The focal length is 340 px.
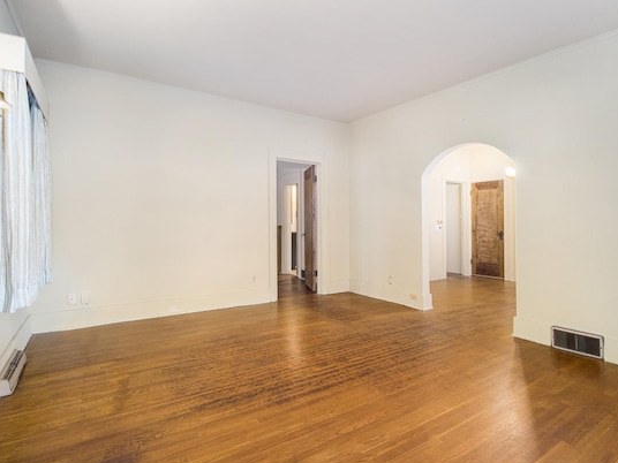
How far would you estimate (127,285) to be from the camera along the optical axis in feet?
14.2

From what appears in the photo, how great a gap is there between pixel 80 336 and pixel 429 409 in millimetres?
3570

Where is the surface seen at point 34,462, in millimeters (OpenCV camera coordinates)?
(-1397, 1179, 1858)

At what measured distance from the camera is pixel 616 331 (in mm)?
2871

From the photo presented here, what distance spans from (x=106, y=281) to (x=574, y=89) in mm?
5431

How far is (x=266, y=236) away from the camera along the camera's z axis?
17.3 ft

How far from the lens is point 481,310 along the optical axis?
463cm

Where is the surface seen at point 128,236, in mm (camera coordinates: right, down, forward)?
(-2188, 60, 4321)

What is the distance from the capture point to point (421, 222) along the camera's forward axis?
4.75 meters

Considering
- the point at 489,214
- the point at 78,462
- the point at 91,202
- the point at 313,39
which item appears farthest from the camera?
the point at 489,214

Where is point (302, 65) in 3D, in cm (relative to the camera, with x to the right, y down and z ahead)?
(-6, -182, 371)

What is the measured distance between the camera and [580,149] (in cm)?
307

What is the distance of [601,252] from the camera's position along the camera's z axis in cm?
296

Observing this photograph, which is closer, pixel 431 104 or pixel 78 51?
pixel 78 51

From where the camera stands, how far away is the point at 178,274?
4634 millimetres

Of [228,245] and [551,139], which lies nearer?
[551,139]

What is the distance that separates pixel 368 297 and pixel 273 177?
2.47m

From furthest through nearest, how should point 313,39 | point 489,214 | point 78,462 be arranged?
1. point 489,214
2. point 313,39
3. point 78,462

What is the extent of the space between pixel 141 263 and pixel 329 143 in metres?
3.42

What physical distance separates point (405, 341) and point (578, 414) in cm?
158

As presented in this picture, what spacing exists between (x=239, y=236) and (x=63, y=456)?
3372mm

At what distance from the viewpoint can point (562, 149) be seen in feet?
10.5
